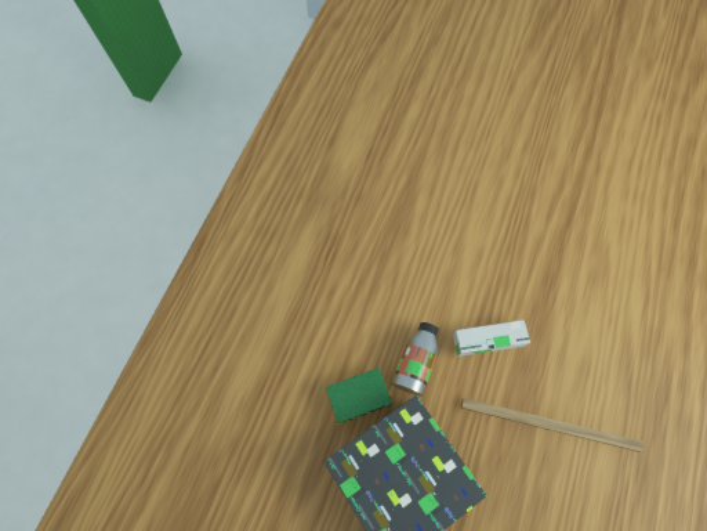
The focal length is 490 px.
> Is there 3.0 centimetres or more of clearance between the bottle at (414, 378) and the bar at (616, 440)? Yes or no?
yes
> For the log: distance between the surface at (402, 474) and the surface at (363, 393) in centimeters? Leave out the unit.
12.5
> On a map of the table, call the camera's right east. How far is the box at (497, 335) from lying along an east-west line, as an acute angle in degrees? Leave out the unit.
9
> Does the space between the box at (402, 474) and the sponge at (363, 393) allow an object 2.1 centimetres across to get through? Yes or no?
no
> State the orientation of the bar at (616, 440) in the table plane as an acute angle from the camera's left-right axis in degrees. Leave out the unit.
14
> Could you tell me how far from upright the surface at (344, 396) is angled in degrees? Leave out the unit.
90
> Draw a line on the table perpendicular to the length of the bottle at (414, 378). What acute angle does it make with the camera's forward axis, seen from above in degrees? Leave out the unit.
68
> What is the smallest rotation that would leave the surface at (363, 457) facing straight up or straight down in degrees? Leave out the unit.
0
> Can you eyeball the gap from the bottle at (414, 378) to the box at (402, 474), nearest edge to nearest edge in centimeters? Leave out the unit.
0.8
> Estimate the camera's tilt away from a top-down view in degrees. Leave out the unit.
21
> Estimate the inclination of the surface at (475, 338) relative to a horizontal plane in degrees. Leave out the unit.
0
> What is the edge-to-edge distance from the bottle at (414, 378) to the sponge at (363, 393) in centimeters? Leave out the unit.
0.9
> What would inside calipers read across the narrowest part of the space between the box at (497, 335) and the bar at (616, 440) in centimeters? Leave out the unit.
6.4
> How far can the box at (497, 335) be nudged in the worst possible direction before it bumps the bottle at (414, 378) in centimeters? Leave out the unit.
2.6
